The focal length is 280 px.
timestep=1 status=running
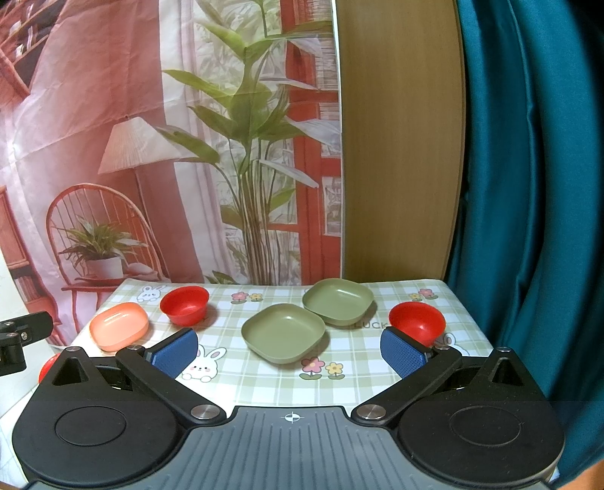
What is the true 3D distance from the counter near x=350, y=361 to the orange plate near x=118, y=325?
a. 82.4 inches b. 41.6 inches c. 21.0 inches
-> c. 21.0 inches
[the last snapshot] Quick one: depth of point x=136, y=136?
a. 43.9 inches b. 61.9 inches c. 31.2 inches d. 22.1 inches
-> d. 22.1 inches
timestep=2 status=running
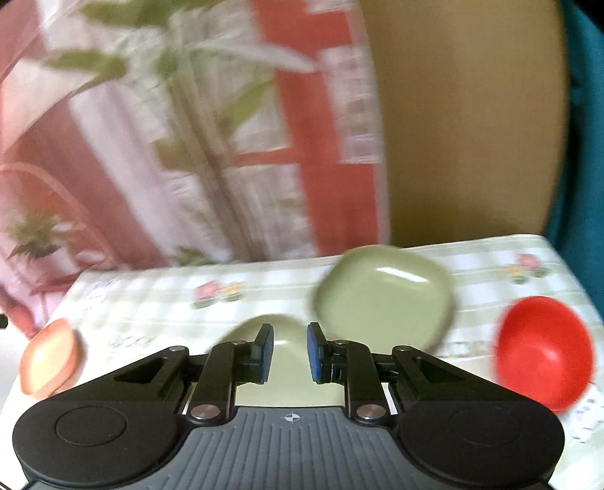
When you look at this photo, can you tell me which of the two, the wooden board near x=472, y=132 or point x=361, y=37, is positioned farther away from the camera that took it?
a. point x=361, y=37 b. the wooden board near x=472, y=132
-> b. the wooden board near x=472, y=132
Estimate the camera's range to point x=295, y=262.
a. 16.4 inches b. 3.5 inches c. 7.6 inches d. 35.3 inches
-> a. 16.4 inches
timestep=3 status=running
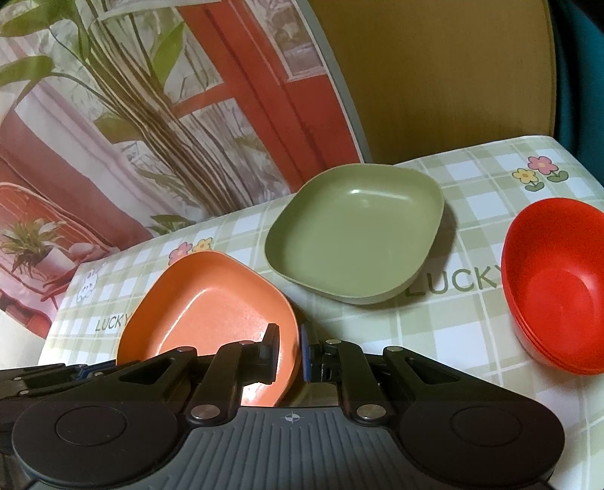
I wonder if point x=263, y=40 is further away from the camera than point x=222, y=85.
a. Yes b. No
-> b. No
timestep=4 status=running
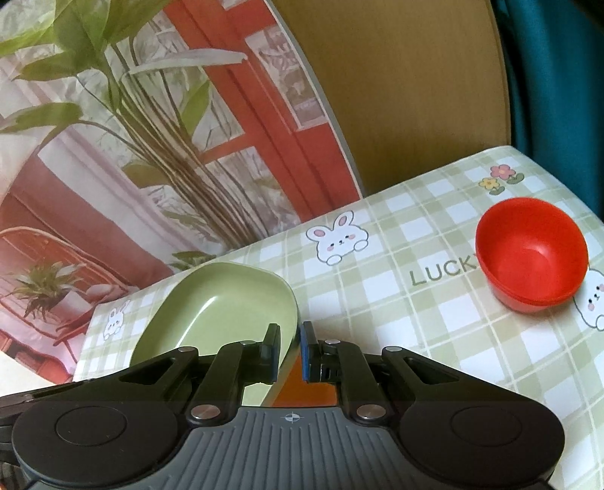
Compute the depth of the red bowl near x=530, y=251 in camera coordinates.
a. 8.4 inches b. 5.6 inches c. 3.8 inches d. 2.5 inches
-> a. 8.4 inches
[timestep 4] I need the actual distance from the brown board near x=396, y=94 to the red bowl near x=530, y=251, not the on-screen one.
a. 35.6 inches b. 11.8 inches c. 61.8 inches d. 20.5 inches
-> b. 11.8 inches
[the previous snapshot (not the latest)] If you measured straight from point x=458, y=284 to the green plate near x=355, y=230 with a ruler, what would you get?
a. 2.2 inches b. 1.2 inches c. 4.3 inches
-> c. 4.3 inches
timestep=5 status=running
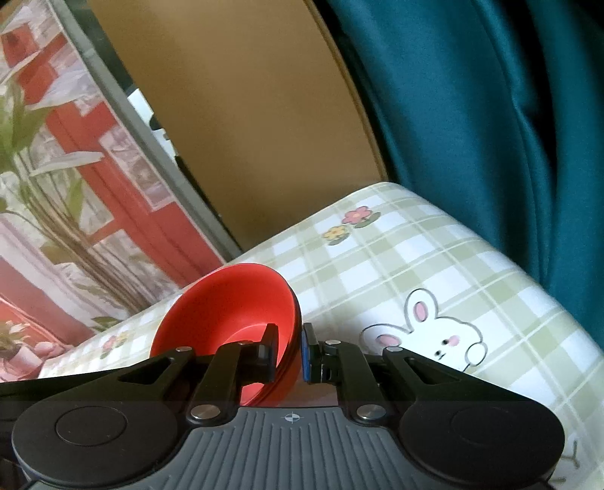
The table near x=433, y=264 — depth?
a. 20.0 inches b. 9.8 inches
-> b. 9.8 inches
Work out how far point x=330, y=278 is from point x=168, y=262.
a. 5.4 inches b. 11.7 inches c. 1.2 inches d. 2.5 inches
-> b. 11.7 inches
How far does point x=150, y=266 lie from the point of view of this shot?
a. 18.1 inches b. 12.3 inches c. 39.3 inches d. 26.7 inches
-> a. 18.1 inches
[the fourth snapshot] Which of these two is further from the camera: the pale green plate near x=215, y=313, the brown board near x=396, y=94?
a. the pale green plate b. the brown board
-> b. the brown board
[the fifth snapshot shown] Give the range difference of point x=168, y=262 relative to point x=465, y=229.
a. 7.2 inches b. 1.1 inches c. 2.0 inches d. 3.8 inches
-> a. 7.2 inches
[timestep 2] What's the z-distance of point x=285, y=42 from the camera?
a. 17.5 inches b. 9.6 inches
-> b. 9.6 inches
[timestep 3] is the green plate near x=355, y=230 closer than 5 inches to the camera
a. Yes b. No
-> b. No
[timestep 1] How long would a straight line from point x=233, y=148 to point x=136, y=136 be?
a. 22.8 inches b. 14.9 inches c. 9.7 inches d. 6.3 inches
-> c. 9.7 inches
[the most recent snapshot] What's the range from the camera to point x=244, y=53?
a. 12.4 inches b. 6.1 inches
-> a. 12.4 inches
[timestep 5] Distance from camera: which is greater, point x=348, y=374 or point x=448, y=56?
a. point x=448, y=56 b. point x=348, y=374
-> a. point x=448, y=56
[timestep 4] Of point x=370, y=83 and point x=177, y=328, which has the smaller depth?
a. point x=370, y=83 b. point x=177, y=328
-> b. point x=177, y=328
